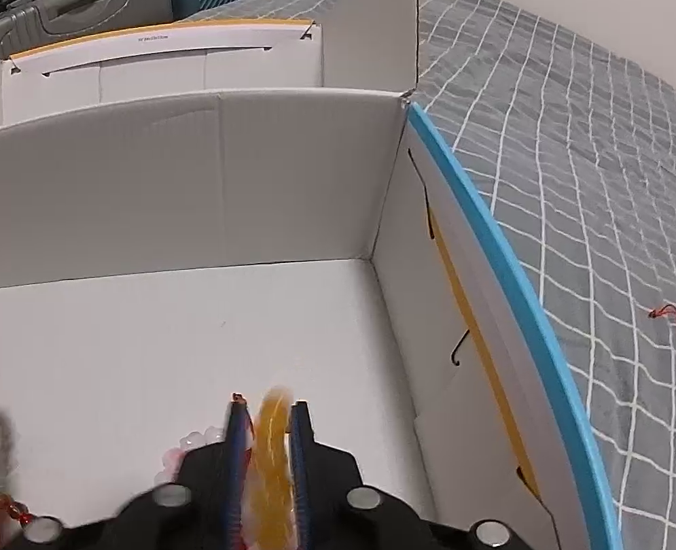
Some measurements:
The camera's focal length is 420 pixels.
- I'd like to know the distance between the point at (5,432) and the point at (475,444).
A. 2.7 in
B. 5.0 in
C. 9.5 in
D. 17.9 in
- C
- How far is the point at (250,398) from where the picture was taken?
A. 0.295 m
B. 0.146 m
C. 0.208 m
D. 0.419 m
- C
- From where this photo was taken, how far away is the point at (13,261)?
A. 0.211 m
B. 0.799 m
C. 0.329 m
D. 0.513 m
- A
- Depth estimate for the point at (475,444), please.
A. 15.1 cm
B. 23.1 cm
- A
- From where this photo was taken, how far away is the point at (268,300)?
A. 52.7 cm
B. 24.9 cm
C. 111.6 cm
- B
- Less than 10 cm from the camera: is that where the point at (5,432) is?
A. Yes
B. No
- B
